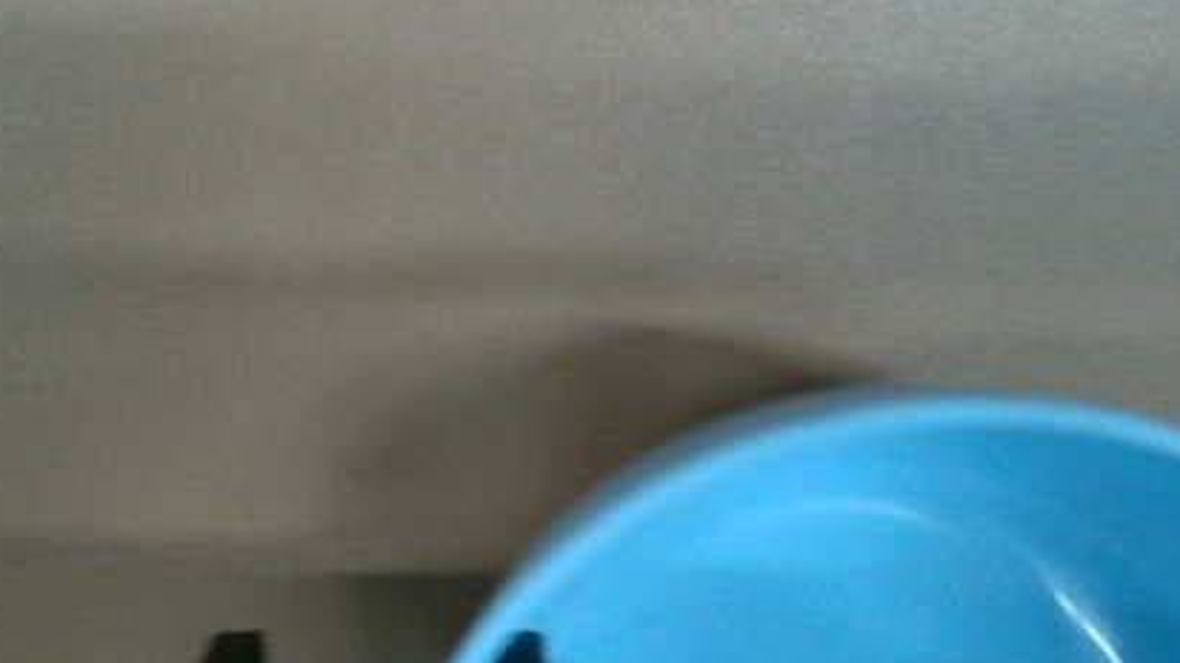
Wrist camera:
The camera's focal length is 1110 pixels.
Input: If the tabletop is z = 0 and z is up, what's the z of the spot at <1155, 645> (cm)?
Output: It's 1.6 cm up.
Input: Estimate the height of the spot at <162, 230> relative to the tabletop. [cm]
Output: It's 0.0 cm up.
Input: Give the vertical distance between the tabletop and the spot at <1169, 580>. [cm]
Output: Its height is 1.9 cm.
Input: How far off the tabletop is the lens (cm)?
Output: It's 15.9 cm up.
